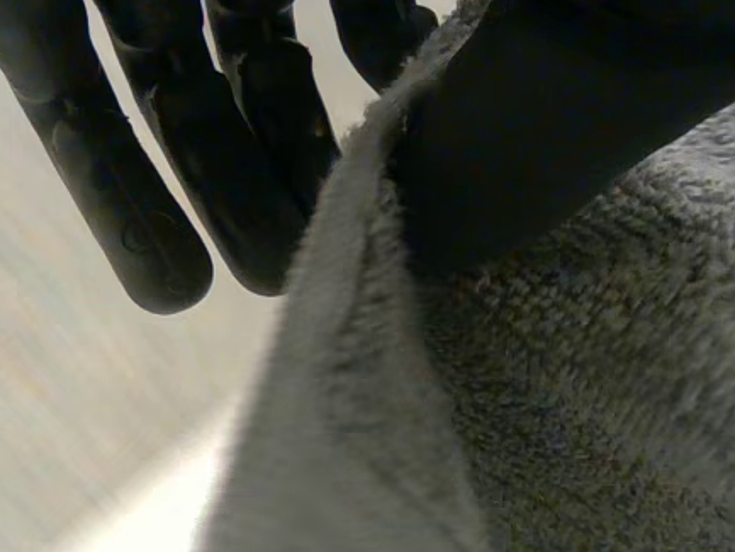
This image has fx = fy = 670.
[request] How far back from the lens is the spot at pixel <80, 539> in centimeters?
[reply] 55
[request] how far away is the spot at pixel <228, 366> from the camera in this shot
Answer in centimeters.
[reply] 59
[request] Could you work out the distance between the spot at pixel <19, 496> and the spot at pixel <22, 260> in centimeters?
[reply] 20
